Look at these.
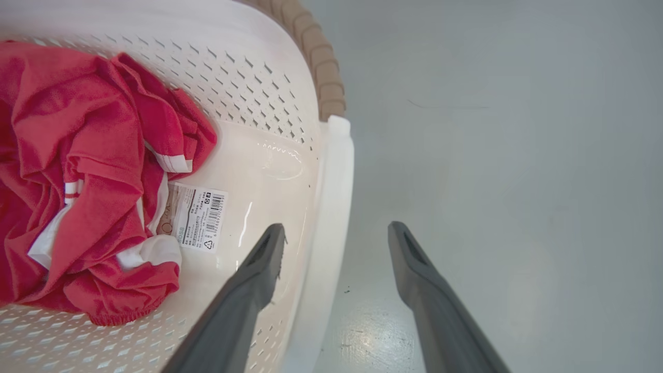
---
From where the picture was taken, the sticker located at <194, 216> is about 22cm away.
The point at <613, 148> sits 23cm from the camera.
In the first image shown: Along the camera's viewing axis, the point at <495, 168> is 23cm out.
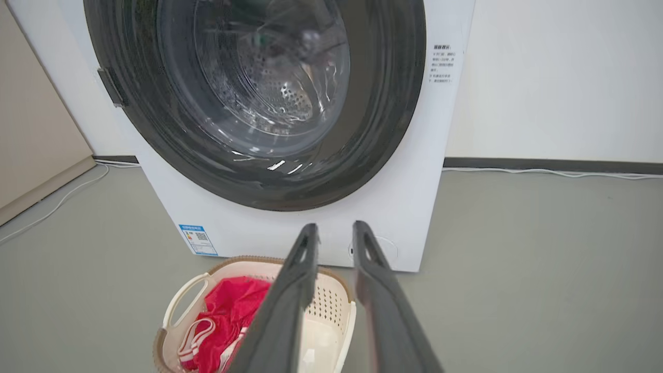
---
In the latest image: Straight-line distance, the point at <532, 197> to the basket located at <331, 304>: 71cm.
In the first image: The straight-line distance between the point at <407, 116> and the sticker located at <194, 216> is 21cm.
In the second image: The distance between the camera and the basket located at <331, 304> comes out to 49cm.
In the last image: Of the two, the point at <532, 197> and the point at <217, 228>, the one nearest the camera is the point at <217, 228>.
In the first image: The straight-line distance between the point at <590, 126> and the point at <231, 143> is 33cm.
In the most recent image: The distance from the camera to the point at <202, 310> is 46cm.
